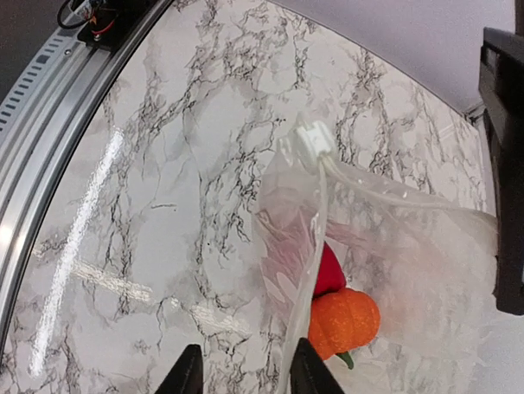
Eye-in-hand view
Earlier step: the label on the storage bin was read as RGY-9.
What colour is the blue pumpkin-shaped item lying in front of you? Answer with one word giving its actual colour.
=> Orange
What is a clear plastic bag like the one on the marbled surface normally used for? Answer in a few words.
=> Holding or storing items
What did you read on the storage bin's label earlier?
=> The storage bin's label read RGY-9.
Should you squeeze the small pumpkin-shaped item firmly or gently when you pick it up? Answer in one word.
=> Gently
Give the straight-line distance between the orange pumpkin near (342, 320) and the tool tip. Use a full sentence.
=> The separation between the fingertips and the orange pumpkin near (342, 320) measures 6.5 inches.
